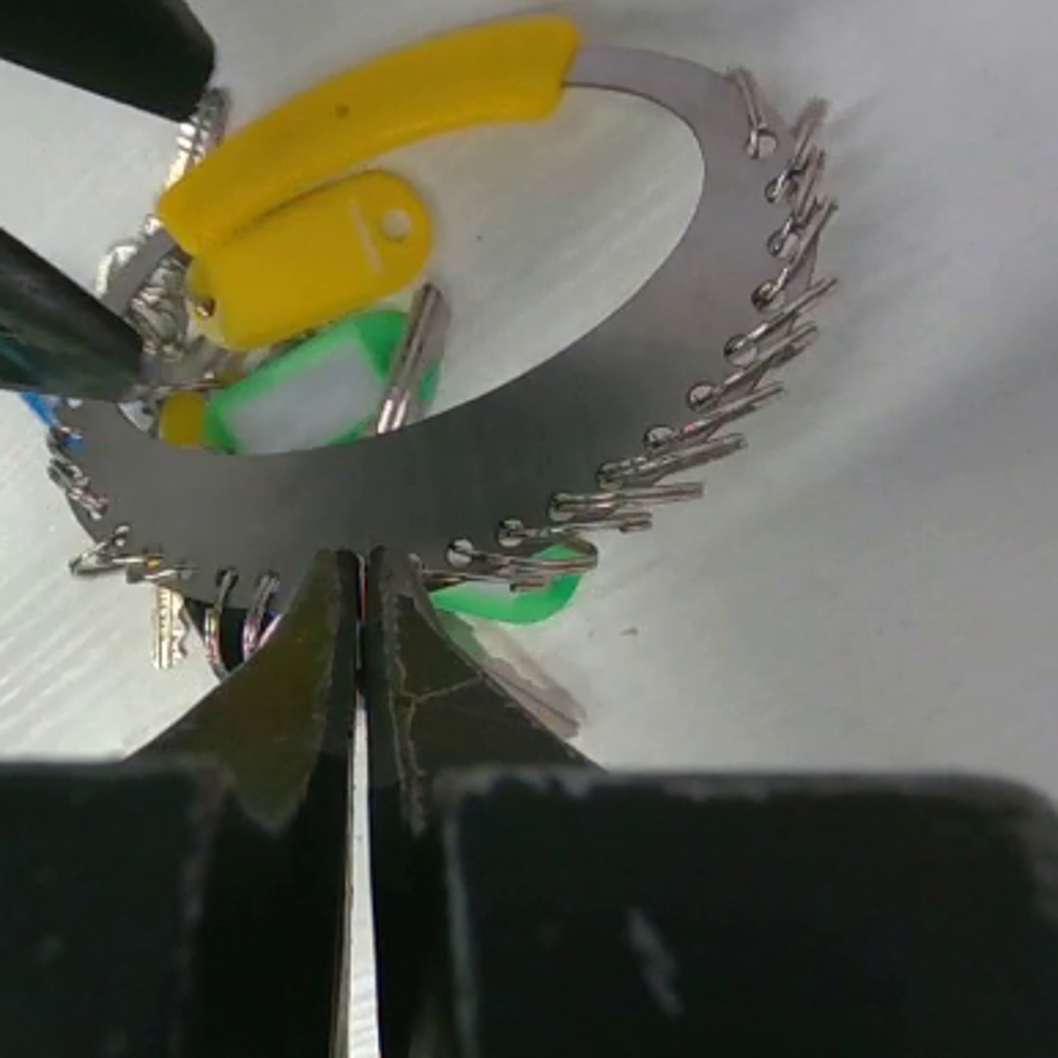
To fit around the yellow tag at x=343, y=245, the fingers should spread 22 mm.
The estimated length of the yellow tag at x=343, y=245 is 45 mm.
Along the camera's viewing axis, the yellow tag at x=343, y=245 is 188 mm out.
